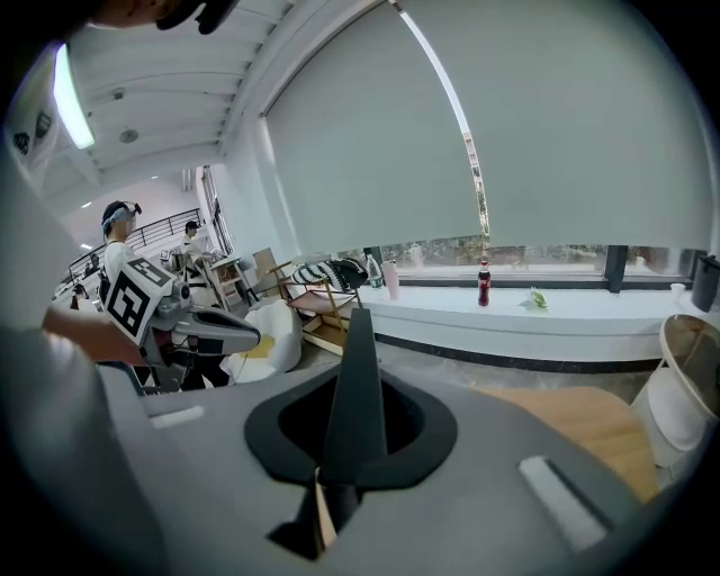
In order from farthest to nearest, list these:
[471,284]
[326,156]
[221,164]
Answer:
1. [221,164]
2. [326,156]
3. [471,284]

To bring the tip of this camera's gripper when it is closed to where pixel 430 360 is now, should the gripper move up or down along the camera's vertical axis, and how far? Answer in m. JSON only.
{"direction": "down", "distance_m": 0.489}

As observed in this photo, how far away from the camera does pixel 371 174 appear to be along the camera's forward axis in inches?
40.15

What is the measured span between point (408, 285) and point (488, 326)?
2.171 ft

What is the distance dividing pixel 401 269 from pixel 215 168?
388.3cm

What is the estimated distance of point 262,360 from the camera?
1.253 meters

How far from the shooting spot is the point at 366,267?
1.206m

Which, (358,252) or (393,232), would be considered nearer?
(393,232)

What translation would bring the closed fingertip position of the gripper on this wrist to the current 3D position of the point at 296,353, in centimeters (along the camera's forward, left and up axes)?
(121.2, 51.3, -56.1)

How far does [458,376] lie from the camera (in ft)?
2.819

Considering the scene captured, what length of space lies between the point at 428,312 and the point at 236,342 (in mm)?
965

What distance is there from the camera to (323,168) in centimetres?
122.1

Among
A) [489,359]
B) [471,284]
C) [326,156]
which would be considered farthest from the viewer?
[326,156]

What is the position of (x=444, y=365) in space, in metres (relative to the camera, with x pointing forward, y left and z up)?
(0.965, -0.563, -0.547)

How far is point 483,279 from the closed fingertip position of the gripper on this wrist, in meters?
0.911

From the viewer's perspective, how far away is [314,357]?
4.540 ft

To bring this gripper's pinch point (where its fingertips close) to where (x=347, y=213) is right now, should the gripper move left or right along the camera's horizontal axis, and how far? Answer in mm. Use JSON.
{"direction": "left", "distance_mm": 80}

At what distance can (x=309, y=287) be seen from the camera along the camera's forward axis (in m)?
1.780

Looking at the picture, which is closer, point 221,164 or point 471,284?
point 471,284

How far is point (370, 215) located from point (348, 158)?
0.454 m

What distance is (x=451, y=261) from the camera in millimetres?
1109

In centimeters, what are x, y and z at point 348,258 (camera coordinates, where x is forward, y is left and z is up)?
(118.7, 7.0, 16.2)

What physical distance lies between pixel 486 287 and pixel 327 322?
4.771ft

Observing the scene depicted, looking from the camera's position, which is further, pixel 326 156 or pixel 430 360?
pixel 326 156

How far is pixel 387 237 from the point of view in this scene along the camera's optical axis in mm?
1158

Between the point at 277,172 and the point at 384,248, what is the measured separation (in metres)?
1.470

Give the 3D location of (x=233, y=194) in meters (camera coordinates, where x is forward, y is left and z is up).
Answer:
(2.124, 1.945, 1.358)
